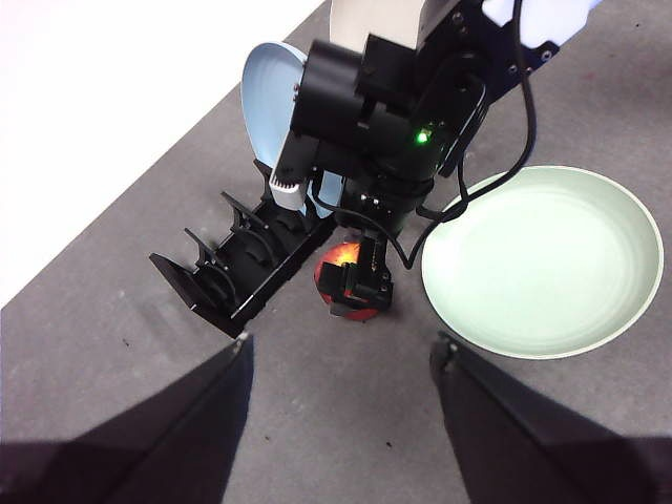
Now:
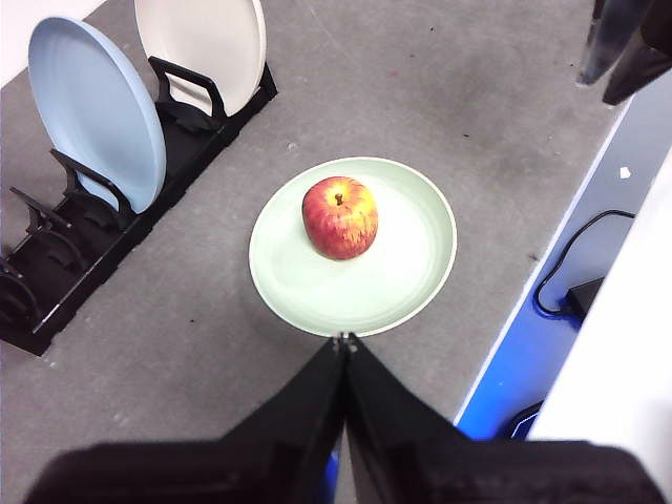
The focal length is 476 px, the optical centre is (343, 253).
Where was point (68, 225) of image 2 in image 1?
[265, 226]
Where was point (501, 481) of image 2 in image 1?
on the gripper
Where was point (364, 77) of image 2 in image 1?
[554, 81]
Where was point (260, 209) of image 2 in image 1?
hidden
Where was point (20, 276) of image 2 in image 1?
[226, 268]
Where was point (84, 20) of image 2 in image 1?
[287, 40]
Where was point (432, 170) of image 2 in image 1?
[633, 182]
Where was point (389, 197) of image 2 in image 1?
[578, 211]
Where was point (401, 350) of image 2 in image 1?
[587, 380]
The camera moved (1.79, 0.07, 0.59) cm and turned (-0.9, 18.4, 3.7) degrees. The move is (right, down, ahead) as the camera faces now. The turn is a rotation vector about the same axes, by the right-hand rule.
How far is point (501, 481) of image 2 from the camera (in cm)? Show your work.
Match in image 1: it moves with the camera, so can't triangulate
Estimated depth ~ 5.2 cm
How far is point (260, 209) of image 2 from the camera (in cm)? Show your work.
Match in image 1: hidden, so can't triangulate
Estimated depth ~ 52.6 cm
